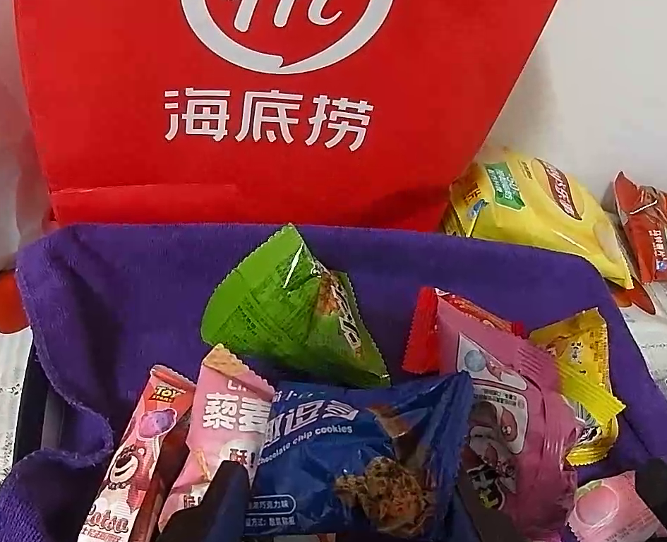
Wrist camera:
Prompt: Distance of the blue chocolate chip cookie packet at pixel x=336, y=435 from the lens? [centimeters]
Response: 11 cm.

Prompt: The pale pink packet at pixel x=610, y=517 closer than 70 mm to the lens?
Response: No.

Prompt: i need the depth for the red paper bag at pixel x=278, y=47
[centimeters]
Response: 17 cm.

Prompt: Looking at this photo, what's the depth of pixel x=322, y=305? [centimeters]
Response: 19 cm.

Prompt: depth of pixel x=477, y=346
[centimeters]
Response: 15 cm.

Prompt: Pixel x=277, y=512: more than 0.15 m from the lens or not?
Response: No.

